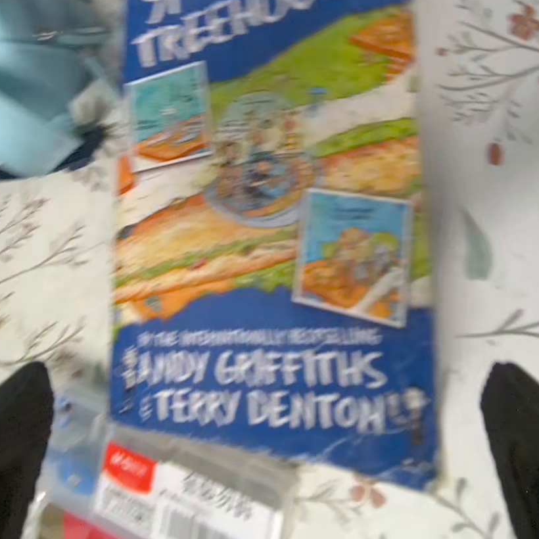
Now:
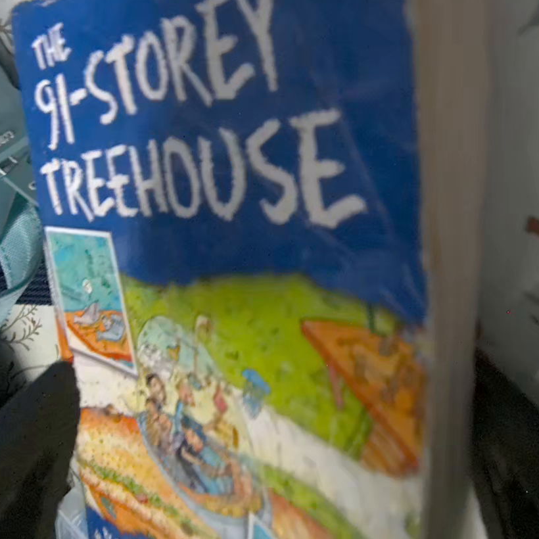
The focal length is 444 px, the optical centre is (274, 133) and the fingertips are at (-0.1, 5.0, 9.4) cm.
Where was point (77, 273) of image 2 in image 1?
[159, 104]
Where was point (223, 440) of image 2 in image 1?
[288, 149]
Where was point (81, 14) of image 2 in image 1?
out of view
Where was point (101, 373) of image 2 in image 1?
[169, 176]
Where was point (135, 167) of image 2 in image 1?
[234, 9]
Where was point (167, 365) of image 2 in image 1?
[244, 127]
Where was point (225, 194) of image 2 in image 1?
out of view
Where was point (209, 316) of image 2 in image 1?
[286, 72]
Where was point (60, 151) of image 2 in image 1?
[161, 22]
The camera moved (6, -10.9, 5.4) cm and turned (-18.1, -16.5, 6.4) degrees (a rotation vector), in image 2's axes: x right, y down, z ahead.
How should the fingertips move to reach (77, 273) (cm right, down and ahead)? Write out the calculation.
Same point in image 1: (159, 104)
Lens distortion: small
Without the rotation = (159, 104) rotated by (18.1, 16.5, -6.4) degrees = (276, -35)
Shift in y = -35 − 273 = -308 px
Pixels from centre = -35 − 133 = -168 px
Depth = (focal length × move down − pixels from centre × move ahead) ÷ shift = (444 × (-10.9) − (-168) × 5.4) ÷ (-308) = (-4839.6 − (-907.2)) ÷ (-308) = -3932.4 ÷ (-308) = 12.8 cm
Right of the camera ≈ -5.7 cm
Down from the camera ≈ 3.8 cm
Offset = (right, down, depth) − fingertips = (-5.7, 3.8, 12.8) − (-0.1, 5.0, 9.4) = (-5.6, -1.2, 3.4) cm
Is that point where the fingertips would close? no
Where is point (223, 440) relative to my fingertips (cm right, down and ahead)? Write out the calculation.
Same point in image 1: (288, 149)
Lens distortion: small
Without the rotation = (288, 149) rotated by (18.1, 16.5, -6.4) degrees = (419, -8)
Shift in y = -8 − 440 = -448 px
Pixels from centre = -8 − 133 = -141 px
Depth = (focal length × move down − pixels from centre × move ahead) ÷ shift = (444 × (-10.9) − (-141) × 5.4) ÷ (-448) = (-4839.6 − (-761.4)) ÷ (-448) = -4078.2 ÷ (-448) = 9.1 cm
Right of the camera ≈ -1.1 cm
Down from the camera ≈ 5.9 cm
Offset = (right, down, depth) − fingertips = (-1.1, 5.9, 9.1) − (-0.1, 5.0, 9.4) = (-1.0, 0.9, -0.3) cm
Is that point where the fingertips would close? yes
